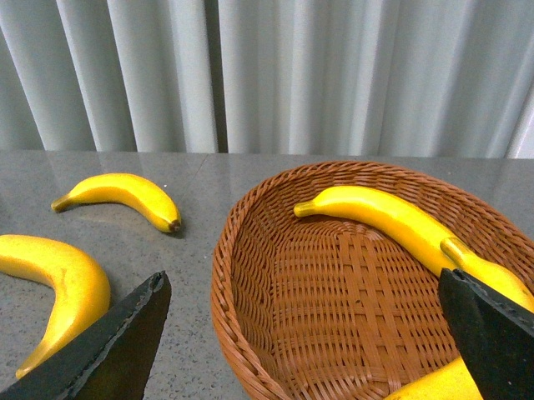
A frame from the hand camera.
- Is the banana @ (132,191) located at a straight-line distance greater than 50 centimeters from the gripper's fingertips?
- No
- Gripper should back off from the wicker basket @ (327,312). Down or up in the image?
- Up
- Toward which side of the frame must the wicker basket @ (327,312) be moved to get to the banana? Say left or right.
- Left
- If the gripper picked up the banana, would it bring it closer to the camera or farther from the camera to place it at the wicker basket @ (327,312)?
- Closer
